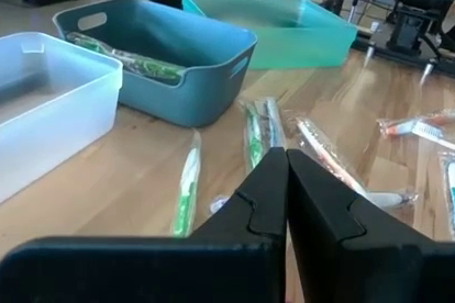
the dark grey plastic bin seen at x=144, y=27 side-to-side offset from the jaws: 15.8 centimeters left
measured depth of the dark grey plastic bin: 49.1 centimeters
